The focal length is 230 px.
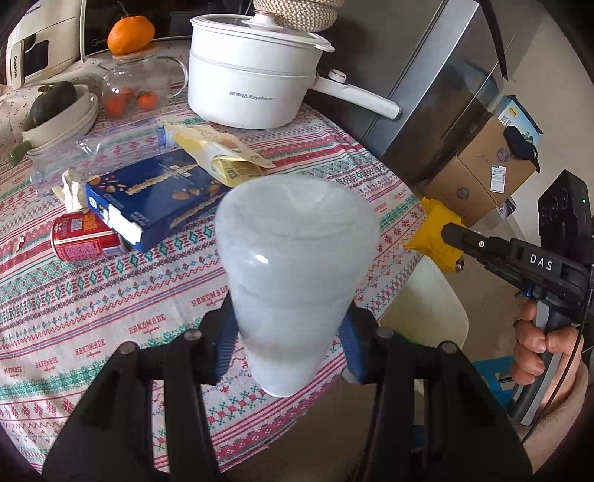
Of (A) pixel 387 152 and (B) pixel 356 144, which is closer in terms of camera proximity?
(B) pixel 356 144

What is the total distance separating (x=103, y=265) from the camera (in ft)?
0.595

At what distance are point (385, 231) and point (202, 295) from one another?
269 millimetres

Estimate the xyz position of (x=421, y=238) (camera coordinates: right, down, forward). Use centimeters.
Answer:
(11.6, 0.4, 17.5)

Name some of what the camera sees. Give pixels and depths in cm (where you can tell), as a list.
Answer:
- grey fridge (438, 92): 36.9 cm
- white electric pot (252, 70): 25.2 cm
- glass teapot (137, 85)
- blue carton (156, 196): 17.0 cm
- frosted white plastic cup (294, 267): 5.1 cm
- orange (131, 33)

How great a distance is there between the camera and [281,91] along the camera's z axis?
11.66 inches

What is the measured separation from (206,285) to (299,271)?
0.614 feet

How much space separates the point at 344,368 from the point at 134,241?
234 mm

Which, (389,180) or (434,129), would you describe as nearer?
(389,180)

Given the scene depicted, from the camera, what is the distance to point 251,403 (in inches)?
6.40

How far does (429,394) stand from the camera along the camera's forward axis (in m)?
0.046

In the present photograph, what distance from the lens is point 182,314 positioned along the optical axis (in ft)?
0.620

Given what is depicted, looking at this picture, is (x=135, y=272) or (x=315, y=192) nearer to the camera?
(x=315, y=192)

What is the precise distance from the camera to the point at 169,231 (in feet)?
0.563

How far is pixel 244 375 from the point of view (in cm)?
17.6

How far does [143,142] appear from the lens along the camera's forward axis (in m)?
0.283

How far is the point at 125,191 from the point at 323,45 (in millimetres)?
321

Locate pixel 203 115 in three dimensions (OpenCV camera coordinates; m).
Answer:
(-0.140, -0.196, 0.325)
